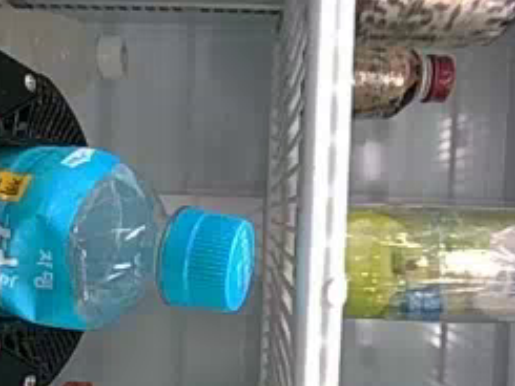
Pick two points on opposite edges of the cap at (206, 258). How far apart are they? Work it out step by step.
Actual span ≈ 3.0 cm
Endpoints: (200, 306), (213, 215)
Span in the image = √((213 - 200)² + (306 - 215)²) = 92 px
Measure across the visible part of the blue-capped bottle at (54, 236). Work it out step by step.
Actual span ≈ 5.8 cm
Endpoints: (52, 325), (57, 147)
Span in the image = √((57 - 52)² + (325 - 147)²) = 178 px
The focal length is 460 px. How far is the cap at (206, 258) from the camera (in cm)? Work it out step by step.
Depth = focal length × actual span / span in the image = 460 × 3.0 / 92 = 15.0 cm
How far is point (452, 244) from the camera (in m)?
0.207
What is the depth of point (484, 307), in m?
0.209
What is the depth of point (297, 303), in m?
0.163
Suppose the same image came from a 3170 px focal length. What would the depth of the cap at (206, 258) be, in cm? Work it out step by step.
Depth = focal length × actual span / span in the image = 3170 × 3.0 / 92 = 103.4 cm
